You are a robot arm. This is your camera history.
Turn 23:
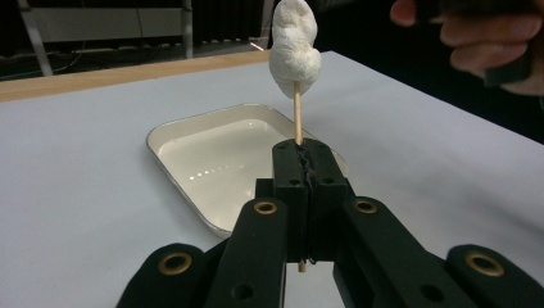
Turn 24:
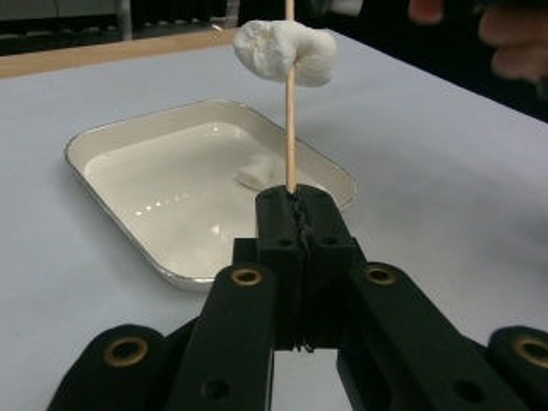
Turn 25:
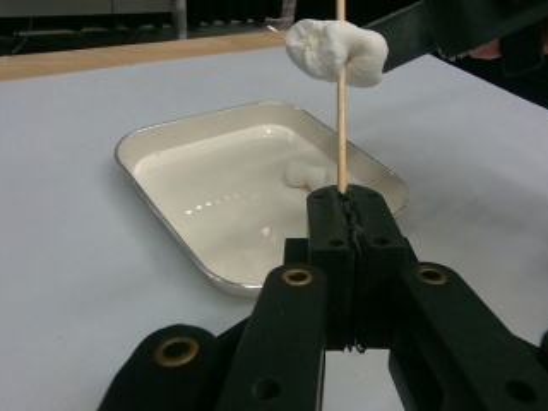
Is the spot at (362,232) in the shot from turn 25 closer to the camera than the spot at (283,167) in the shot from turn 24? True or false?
True.
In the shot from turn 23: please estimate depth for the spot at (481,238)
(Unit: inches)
9.8 inches.
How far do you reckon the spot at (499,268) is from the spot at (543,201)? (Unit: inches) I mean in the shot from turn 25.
4.3 inches.
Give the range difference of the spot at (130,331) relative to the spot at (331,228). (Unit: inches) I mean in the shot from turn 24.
-1.0 inches.
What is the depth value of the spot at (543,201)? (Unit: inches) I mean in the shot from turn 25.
11.3 inches.
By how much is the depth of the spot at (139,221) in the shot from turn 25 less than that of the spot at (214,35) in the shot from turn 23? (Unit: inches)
78.3 inches.
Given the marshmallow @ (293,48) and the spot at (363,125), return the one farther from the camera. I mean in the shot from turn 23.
The spot at (363,125).
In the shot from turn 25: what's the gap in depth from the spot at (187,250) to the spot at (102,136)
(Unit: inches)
3.6 inches.
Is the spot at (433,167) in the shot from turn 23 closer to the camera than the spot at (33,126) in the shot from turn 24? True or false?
False.
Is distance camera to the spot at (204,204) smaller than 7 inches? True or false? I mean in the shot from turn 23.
False.
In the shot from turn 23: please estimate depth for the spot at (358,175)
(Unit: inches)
11.4 inches.
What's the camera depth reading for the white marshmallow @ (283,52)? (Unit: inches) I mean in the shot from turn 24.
5.7 inches.
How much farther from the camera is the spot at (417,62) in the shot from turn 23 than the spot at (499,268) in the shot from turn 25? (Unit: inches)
20.2 inches.
